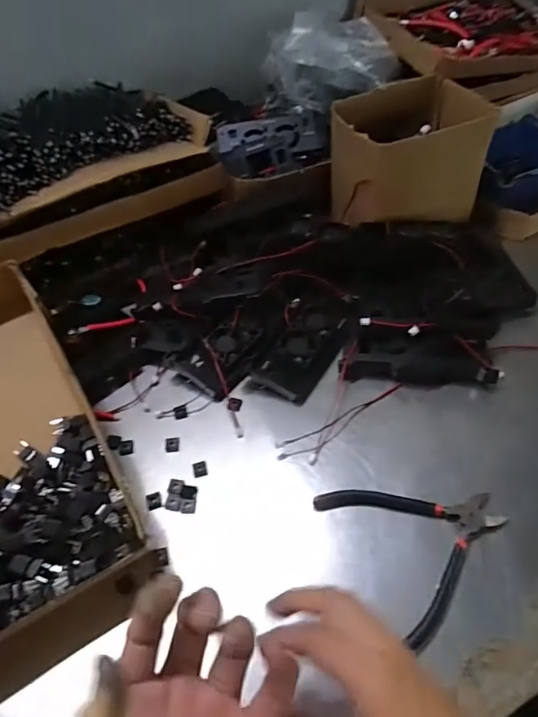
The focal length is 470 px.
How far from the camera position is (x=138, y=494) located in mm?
427

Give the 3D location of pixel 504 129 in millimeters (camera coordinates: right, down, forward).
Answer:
(352, -341, 703)

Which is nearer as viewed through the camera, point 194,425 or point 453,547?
point 453,547

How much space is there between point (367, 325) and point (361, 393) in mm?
70

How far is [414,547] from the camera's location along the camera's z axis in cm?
38.1

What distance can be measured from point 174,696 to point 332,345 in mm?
346

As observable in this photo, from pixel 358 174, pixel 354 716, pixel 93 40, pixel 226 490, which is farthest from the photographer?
pixel 93 40

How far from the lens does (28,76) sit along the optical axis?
131.7cm

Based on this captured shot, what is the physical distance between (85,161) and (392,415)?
0.453 meters

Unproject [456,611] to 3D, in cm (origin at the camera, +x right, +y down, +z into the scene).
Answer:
(13.7, 18.5, 34.4)

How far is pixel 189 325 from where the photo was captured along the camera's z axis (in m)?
0.520

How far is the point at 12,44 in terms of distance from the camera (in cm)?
125.2

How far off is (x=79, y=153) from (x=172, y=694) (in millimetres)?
540

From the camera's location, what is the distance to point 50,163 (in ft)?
1.726

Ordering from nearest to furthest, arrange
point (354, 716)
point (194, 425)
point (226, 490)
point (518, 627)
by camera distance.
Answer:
point (354, 716)
point (518, 627)
point (226, 490)
point (194, 425)

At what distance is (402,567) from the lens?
1.226 feet

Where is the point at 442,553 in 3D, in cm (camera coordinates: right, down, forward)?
(13.5, 15.3, 36.8)

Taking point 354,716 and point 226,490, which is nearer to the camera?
point 354,716

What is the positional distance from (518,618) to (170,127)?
60.7 cm

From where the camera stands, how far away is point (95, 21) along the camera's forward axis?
4.645 feet

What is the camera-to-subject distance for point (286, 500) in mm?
420

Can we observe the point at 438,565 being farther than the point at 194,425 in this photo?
No

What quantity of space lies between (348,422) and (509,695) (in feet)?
0.758
